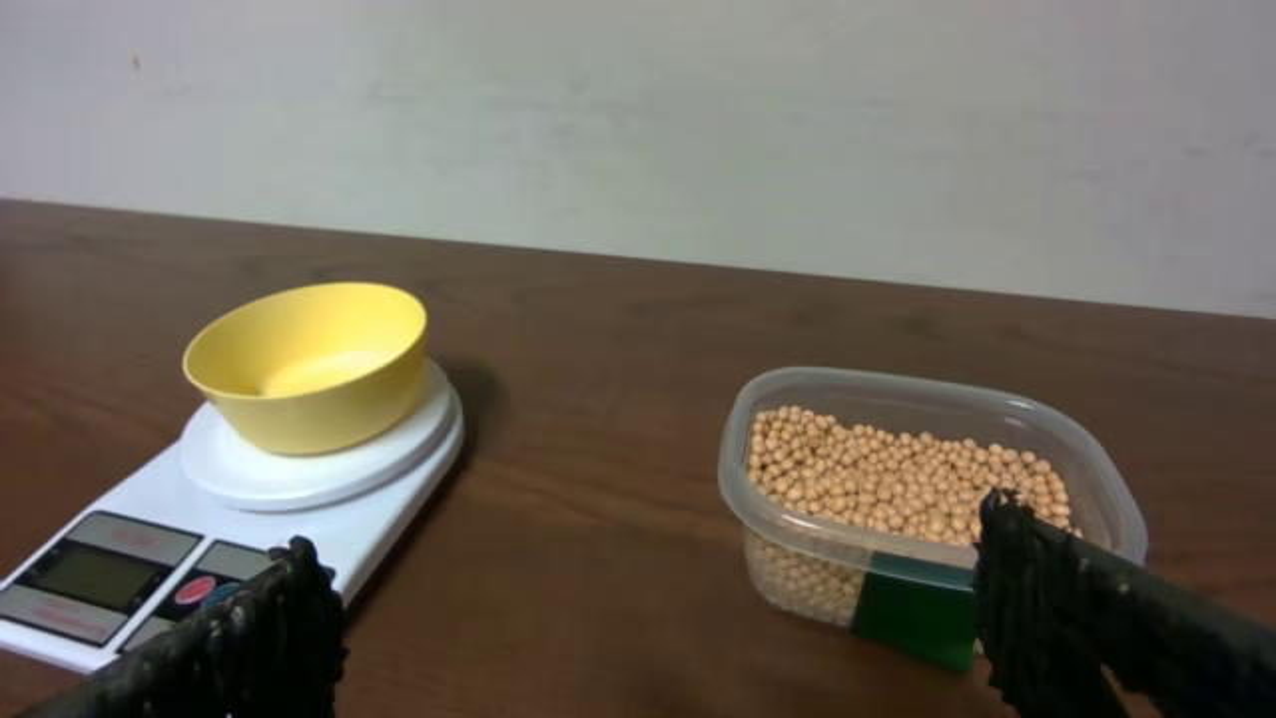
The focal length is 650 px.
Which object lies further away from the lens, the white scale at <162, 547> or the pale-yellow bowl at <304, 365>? pale-yellow bowl
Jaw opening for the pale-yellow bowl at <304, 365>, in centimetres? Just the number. 11.2
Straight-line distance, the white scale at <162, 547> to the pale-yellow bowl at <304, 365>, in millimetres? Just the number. 122
